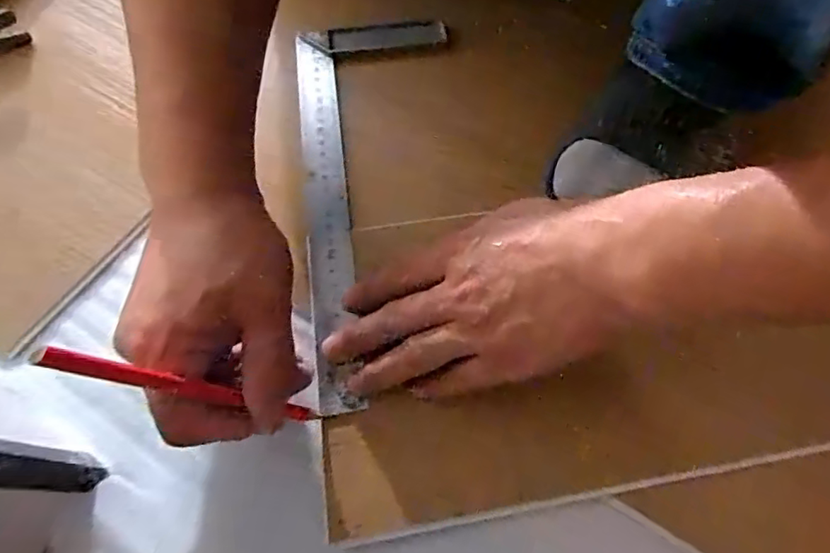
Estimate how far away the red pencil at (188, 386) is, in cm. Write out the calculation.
Edges: (39, 355), (318, 416)
True size across the view ≈ 13.2 cm
Size in pixels = √((318 - 39)² + (416 - 355)²) = 286 px
Focal length ≈ 560 px
Depth = focal length × true size / size in pixels = 560 × 13.2 / 286 = 25.8 cm
